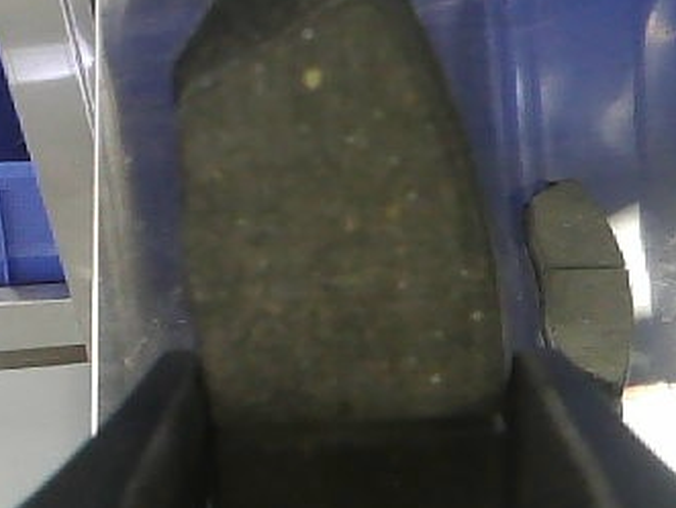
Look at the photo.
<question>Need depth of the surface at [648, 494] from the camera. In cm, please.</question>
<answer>8.5 cm</answer>
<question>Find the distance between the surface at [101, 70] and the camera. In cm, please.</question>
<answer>48.4 cm</answer>
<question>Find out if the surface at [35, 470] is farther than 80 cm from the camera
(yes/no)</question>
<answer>yes</answer>
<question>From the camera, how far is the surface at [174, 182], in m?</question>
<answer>0.438 m</answer>
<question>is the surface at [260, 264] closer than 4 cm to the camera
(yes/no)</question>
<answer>no</answer>
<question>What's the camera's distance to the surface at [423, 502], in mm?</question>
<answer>114 mm</answer>
